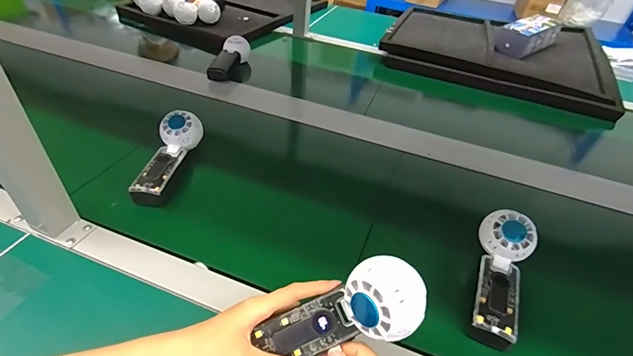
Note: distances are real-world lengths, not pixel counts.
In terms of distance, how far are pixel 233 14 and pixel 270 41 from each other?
0.172m

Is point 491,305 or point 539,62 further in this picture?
point 539,62

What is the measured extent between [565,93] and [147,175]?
0.886m

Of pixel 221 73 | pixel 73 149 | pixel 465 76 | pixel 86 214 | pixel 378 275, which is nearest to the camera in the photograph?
pixel 378 275

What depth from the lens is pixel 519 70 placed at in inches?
34.64

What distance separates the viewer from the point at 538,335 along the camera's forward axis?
454 millimetres

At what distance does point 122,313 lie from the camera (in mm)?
391

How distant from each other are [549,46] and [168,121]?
101.0 cm

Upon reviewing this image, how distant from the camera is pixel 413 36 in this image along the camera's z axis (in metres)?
0.992

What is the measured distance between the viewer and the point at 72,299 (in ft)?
1.264

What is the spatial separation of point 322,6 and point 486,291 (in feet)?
3.786

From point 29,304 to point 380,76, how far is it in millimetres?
921

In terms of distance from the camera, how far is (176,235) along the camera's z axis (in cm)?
51.2

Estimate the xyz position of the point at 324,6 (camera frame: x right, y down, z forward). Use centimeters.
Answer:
(3.0, -61.7, 127.3)

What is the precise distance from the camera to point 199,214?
52.4 centimetres

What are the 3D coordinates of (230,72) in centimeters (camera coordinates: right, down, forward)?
(-19.3, -23.7, 79.6)

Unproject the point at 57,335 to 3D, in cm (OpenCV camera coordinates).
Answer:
(-26.8, 16.3, 36.6)

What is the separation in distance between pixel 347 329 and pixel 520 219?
27.0 cm

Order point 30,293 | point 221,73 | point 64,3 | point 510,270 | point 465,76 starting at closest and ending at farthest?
1. point 30,293
2. point 510,270
3. point 221,73
4. point 465,76
5. point 64,3

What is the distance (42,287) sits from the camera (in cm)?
38.6

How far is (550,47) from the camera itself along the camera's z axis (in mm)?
977

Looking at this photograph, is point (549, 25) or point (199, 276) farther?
point (549, 25)

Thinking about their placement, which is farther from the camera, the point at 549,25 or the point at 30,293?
the point at 549,25
